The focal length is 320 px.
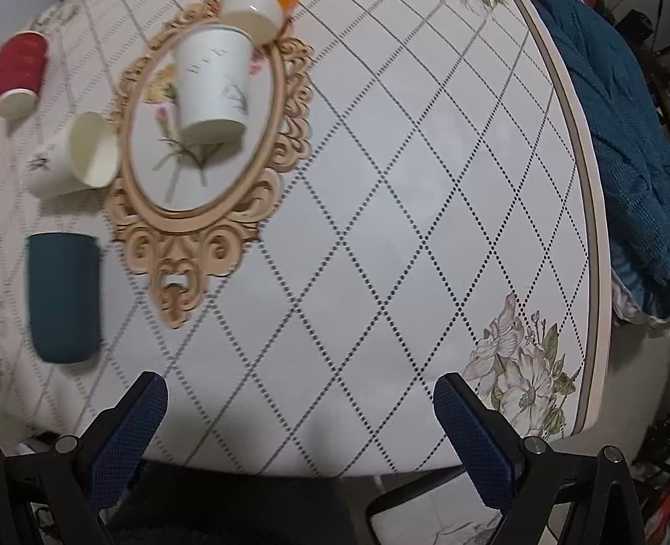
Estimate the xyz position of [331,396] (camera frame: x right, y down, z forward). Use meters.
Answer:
(-0.002, 0.097, 0.243)

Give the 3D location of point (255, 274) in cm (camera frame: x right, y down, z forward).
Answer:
(-6.1, 0.2, 24.7)

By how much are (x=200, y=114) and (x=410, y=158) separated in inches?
6.82

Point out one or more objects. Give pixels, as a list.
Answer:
- blue blanket (627, 146)

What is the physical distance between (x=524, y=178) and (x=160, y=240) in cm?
34.0

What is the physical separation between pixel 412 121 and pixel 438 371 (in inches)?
8.56

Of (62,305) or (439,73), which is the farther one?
(439,73)

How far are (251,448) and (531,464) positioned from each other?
23.3 cm

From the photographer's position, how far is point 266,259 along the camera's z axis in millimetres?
248

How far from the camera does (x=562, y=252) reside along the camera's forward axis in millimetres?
267

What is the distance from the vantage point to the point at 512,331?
0.257m

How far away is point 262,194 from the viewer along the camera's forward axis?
25.2 cm

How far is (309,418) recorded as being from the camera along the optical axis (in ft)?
0.788

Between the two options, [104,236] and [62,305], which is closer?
[62,305]

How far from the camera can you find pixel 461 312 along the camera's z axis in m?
0.255

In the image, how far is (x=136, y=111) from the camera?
9.84 inches

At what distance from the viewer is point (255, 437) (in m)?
0.236

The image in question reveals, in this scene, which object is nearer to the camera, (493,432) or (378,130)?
(493,432)
